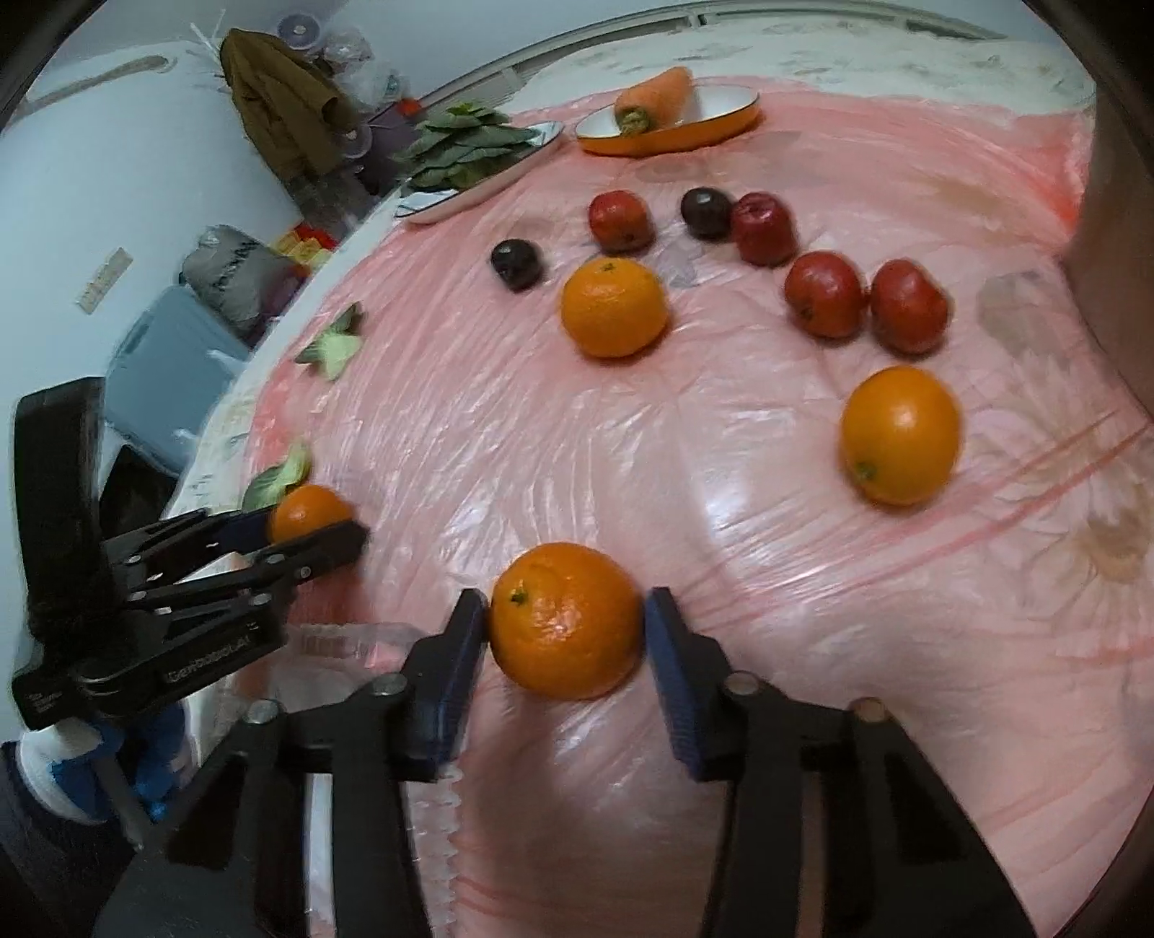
Does nudging the orange at column 567, row 610 on its right side, as the camera sees it, move it closer or farther, relative to the red apple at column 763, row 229?
farther
If objects are stored in an array ordered by image column, with index 0 at the left, which gets index 0: the orange at column 567, row 610 or the red apple?
the orange
With fake shallow focus locked on the nearest part of the scene, which of the carrot or the red apple would look crisper?
the red apple
Suppose the image is mirrored top-to-bottom; is the orange at column 567, row 610 then positioned higher in it than the red apple?
yes
